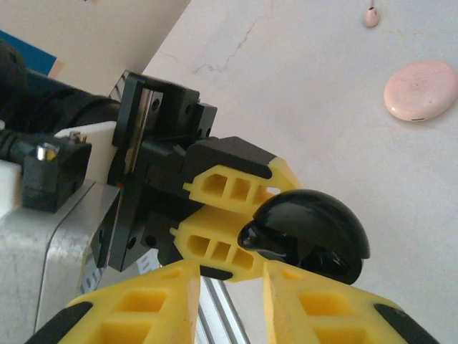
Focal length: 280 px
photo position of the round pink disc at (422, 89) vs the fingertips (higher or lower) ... Higher
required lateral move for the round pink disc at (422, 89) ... Right
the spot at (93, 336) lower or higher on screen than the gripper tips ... Lower
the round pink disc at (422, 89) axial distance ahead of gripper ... 15.2 centimeters
